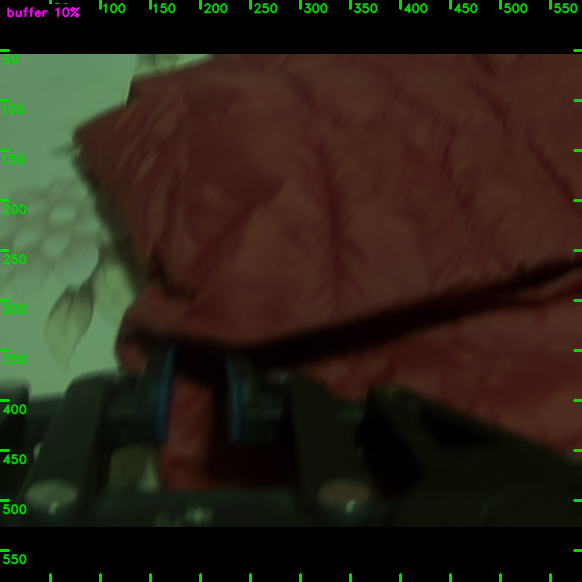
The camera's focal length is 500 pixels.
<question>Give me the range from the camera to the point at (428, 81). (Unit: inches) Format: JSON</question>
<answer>{"value_in": 9.2}</answer>
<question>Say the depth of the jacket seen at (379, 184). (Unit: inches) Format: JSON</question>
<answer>{"value_in": 6.9}</answer>
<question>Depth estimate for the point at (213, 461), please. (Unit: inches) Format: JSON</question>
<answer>{"value_in": 5.4}</answer>
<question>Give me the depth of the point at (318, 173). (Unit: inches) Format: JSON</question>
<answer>{"value_in": 6.9}</answer>
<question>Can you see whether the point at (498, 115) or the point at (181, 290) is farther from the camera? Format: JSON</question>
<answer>{"value": "point at (498, 115)"}</answer>
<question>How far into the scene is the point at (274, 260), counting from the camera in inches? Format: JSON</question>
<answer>{"value_in": 6.0}</answer>
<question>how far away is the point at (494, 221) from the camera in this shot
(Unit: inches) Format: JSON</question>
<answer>{"value_in": 6.9}</answer>
